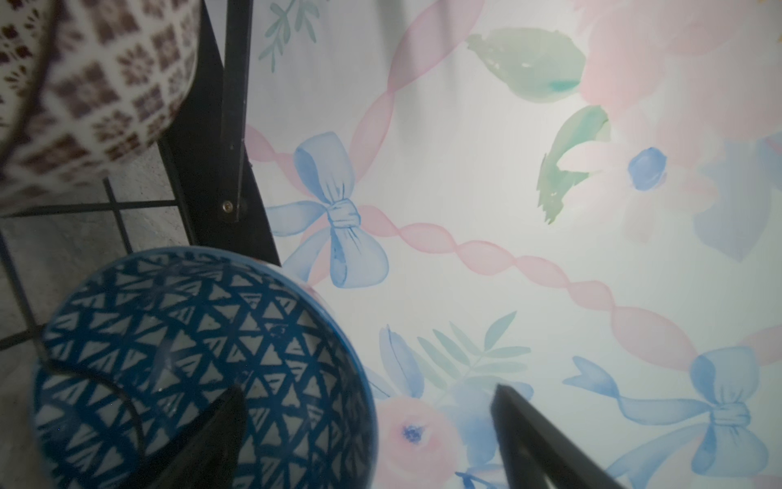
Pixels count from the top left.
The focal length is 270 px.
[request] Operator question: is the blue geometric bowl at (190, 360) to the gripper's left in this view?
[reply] Yes
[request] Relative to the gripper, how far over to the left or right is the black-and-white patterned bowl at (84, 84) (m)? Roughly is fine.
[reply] Should be 0.05m left.
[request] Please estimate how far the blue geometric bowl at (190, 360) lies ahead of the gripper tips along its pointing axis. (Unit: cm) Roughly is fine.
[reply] Approximately 3cm.
